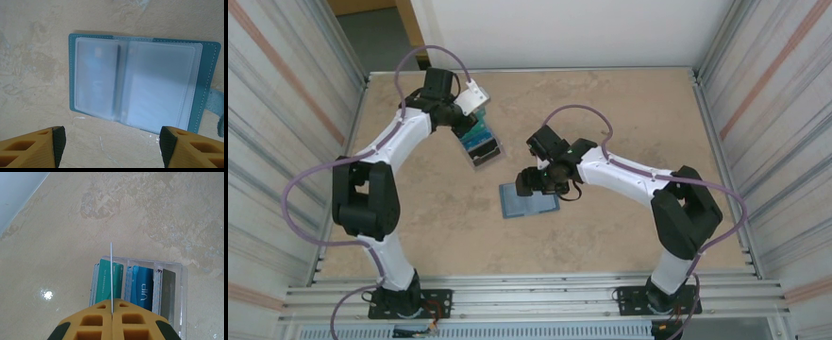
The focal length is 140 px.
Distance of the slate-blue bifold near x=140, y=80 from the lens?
Approximately 148 mm.

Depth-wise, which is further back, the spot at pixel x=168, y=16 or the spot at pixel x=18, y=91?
The spot at pixel x=18, y=91.

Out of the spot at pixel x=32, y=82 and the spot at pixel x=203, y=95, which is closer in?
The spot at pixel x=203, y=95.

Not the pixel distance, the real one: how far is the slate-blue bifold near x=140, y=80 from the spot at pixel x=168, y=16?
Approximately 69 mm.

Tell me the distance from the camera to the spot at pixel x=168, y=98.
Approximately 141 mm.

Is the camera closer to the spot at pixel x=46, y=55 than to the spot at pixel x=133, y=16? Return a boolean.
False

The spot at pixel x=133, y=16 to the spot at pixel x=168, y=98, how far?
Approximately 93 mm.

